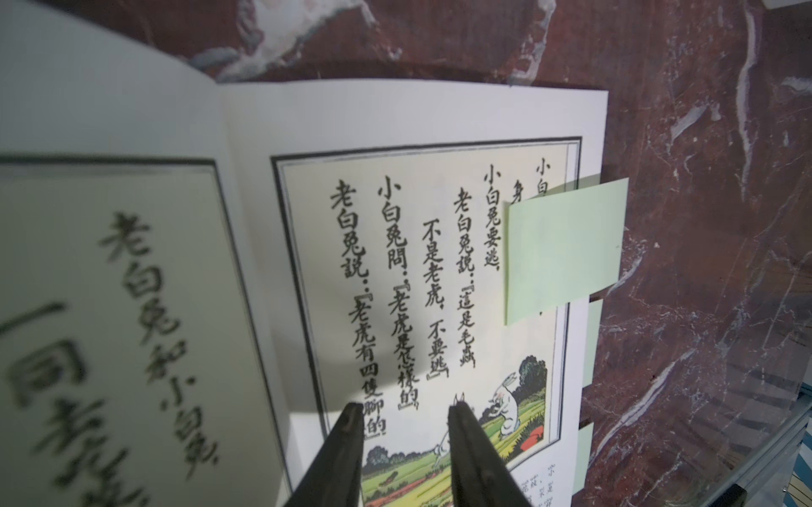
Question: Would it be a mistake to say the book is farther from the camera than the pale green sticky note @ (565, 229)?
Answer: yes

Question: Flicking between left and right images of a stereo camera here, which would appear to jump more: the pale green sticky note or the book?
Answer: the book

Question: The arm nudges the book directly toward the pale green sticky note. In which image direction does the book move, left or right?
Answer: right

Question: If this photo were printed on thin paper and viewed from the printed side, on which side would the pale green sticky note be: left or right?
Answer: right

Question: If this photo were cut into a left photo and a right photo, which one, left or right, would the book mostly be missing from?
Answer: right

